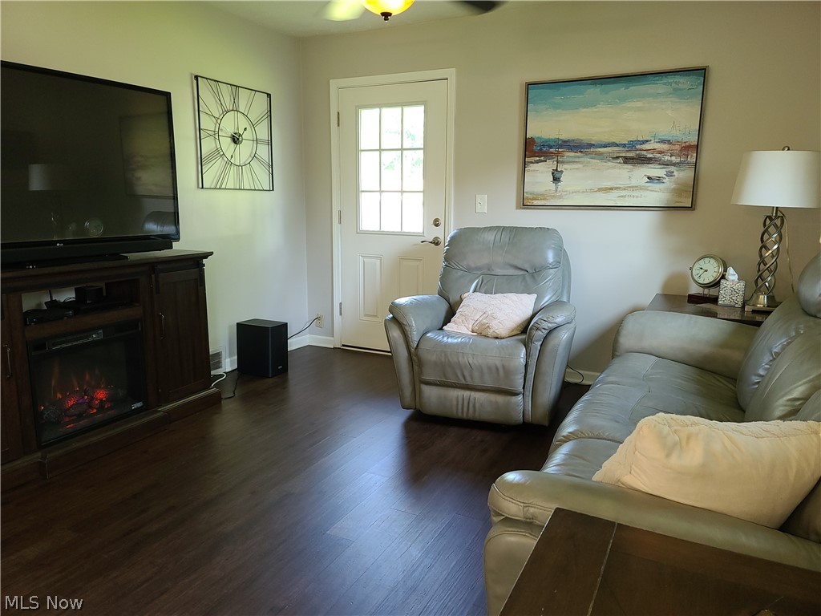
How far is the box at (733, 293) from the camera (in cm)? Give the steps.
Opposite edges: (731, 280), (731, 307)
Physical size ~ 14.6 cm
Apparent size = 307 - 280 = 27 px
Focal length ~ 590 px
Depth = focal length * physical size / apparent size = 590 * 14.6 / 27 = 319.0 cm
